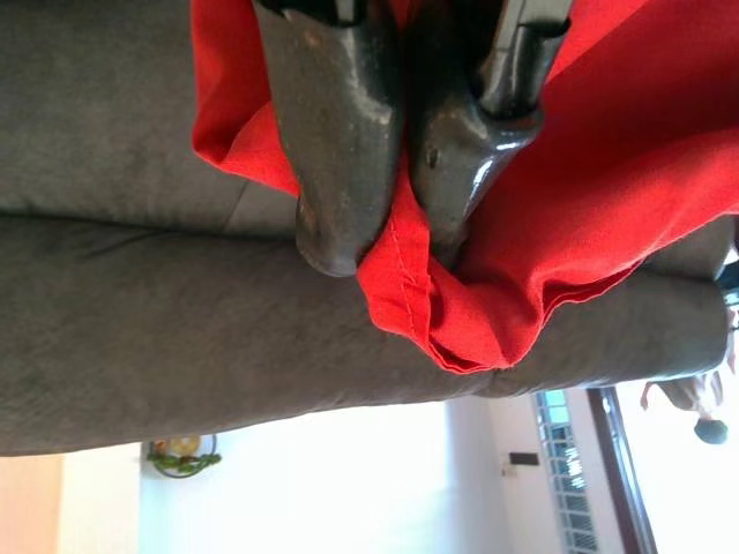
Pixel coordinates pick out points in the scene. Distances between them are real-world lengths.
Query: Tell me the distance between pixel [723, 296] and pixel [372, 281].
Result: 122.7 cm
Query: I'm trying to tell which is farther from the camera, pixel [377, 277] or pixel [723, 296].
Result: pixel [723, 296]
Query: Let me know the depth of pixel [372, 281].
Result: 7.6 cm
